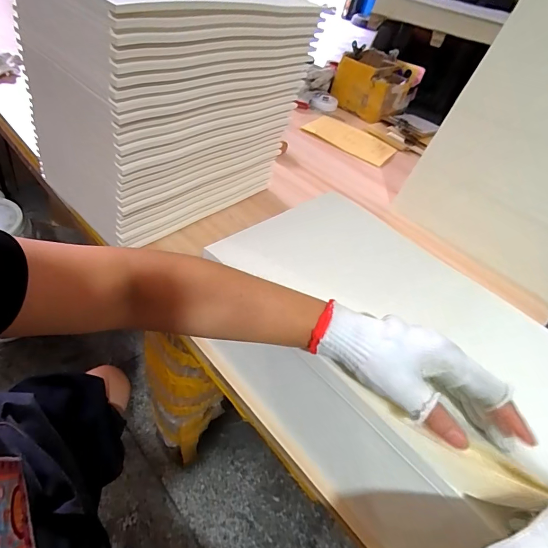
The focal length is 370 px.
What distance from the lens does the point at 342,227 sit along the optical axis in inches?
19.34

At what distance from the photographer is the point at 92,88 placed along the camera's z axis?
0.41m

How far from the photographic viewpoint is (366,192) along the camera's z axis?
924mm

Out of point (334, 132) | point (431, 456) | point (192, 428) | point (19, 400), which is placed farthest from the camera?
point (334, 132)

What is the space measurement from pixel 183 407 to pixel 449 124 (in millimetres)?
792

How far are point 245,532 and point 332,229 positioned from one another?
0.99 meters

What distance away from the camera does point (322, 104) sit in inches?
47.92

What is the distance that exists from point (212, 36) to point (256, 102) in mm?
162

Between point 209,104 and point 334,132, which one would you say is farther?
point 334,132

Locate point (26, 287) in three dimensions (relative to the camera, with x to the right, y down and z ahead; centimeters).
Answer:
(-19.3, 1.0, 27.0)

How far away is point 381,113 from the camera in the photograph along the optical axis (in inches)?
47.20

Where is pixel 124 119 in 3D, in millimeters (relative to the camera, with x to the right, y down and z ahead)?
(-179, -186, 408)

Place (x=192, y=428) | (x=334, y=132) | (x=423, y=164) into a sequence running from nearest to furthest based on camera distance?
(x=423, y=164) → (x=192, y=428) → (x=334, y=132)

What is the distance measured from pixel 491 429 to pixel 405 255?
0.22 meters

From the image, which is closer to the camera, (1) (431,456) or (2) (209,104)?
(1) (431,456)

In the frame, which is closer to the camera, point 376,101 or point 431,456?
point 431,456

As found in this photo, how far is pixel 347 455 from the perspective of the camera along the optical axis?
17.46 inches

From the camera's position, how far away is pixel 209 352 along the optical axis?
50.4cm

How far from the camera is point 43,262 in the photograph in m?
0.28

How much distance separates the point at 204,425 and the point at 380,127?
3.302 ft

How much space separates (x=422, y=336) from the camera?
32.4 cm

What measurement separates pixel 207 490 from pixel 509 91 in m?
1.22

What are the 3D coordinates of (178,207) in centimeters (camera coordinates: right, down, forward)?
(-16.4, -11.4, 60.6)
